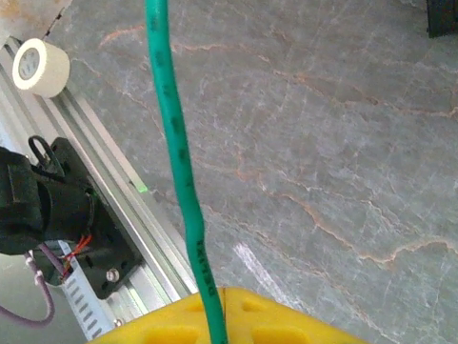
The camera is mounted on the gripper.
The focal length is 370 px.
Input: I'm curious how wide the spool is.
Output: 7.5 cm.
